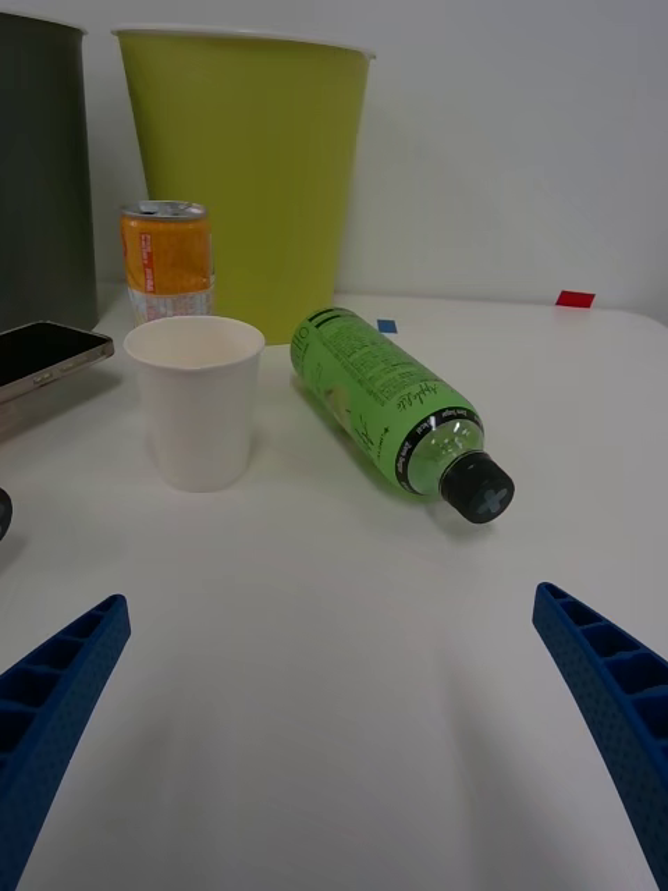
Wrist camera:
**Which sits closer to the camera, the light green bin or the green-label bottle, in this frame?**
the green-label bottle

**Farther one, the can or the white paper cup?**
the can

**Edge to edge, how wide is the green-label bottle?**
5.9cm

